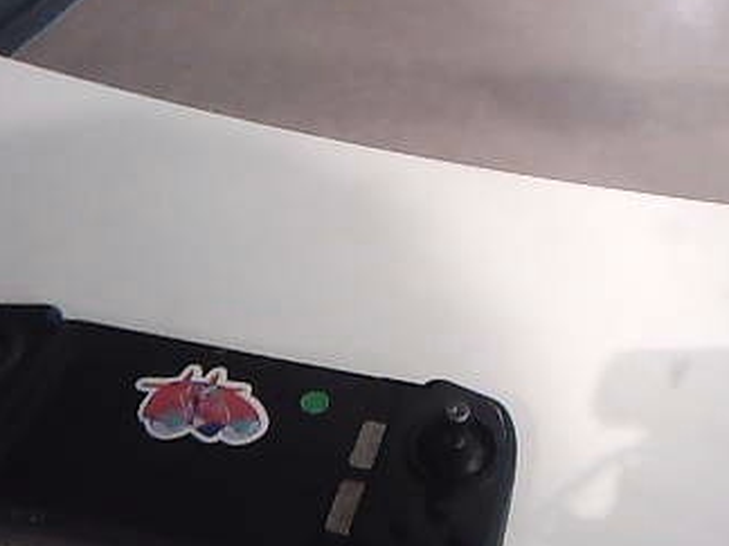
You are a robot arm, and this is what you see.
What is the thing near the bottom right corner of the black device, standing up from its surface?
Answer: It is a black knob that looks like a small joystick.
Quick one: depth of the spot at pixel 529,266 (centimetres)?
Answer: I'd say 45.9cm.
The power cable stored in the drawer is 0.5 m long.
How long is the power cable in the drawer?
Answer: 0.5 m
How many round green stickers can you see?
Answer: Just one
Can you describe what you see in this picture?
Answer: A black device with stickers and a small joystick-like knob lies on a glossy white surface, with a brownish-grey area beyond the edge.
